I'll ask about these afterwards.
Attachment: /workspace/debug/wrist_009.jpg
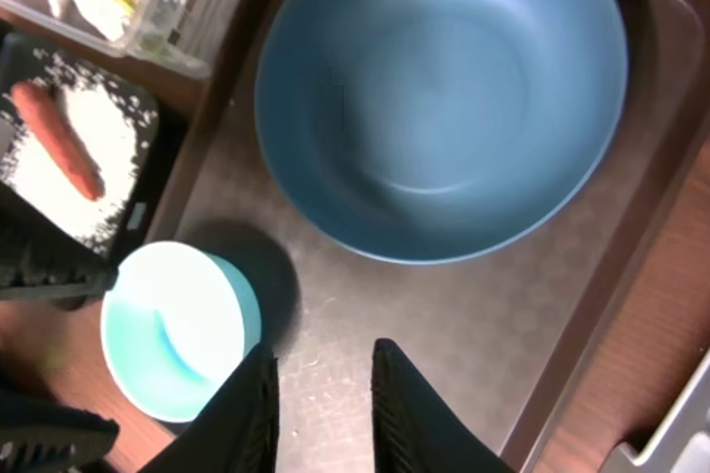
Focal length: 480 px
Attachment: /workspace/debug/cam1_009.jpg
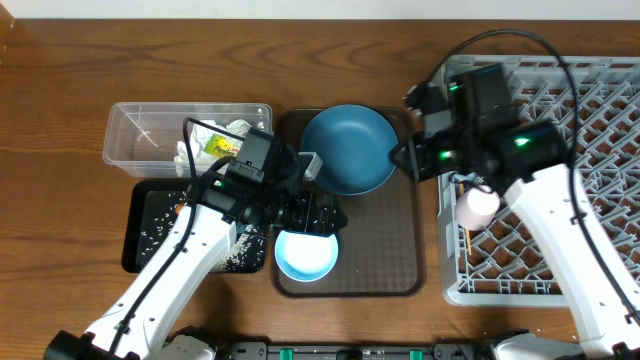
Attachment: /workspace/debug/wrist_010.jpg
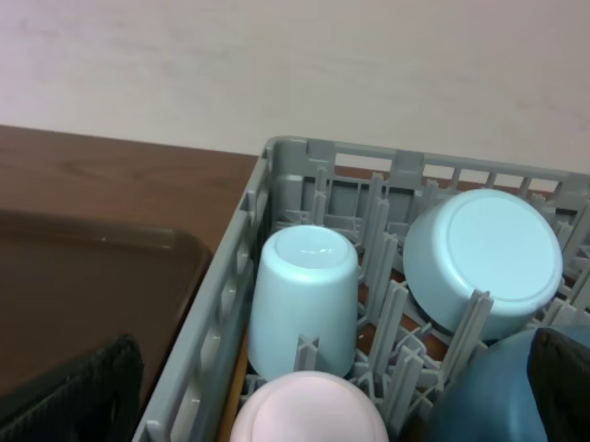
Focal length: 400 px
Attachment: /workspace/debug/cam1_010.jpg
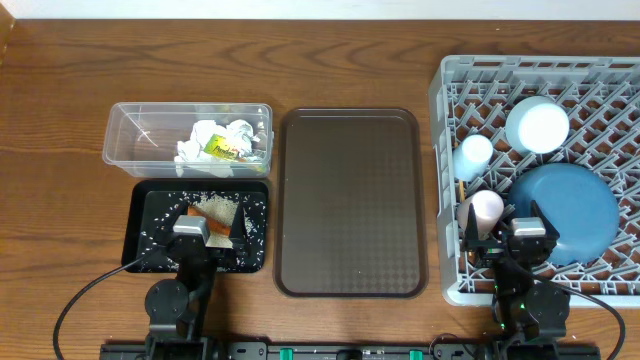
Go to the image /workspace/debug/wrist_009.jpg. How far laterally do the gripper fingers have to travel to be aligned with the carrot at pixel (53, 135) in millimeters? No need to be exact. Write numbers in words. Left by two hundred twenty-five millimetres
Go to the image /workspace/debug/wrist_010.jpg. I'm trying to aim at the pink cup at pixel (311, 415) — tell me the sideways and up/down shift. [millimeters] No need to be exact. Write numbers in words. Left by five millimetres, down by fifty-six millimetres
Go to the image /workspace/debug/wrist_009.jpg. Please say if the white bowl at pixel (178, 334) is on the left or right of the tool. Left
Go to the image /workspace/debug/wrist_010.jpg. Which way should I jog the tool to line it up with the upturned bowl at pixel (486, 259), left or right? Right
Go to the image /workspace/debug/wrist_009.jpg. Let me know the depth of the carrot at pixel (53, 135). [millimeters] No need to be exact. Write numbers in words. Four hundred seven millimetres
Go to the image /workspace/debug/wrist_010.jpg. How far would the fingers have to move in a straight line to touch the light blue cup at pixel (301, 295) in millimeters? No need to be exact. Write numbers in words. One hundred twenty-four millimetres
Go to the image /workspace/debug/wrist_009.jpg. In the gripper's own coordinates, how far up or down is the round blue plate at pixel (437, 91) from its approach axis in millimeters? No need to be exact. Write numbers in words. Up by twelve millimetres
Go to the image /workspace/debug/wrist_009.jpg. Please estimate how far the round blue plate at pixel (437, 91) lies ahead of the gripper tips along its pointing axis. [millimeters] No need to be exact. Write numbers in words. Two hundred thirty-five millimetres
